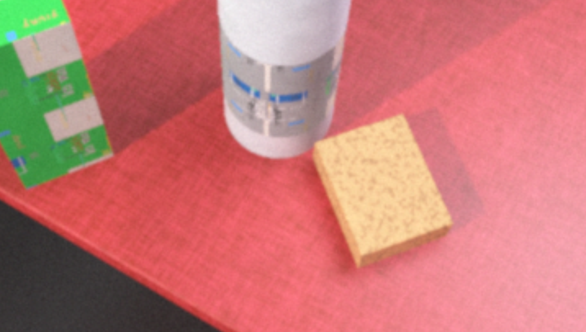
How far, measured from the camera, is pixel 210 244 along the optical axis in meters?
0.77

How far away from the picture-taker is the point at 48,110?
690 millimetres

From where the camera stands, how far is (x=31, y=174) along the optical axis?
764mm

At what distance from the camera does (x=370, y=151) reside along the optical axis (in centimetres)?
77.1

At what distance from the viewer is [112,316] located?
4.614 ft

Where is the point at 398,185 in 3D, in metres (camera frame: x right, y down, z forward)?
(0.080, 0.015, 0.761)

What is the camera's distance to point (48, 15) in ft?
1.99

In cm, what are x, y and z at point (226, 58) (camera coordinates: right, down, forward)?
(-4.6, -7.5, 69.6)

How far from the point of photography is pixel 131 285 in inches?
56.07

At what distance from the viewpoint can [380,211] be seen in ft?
2.47

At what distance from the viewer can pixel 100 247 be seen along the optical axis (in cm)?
76.8
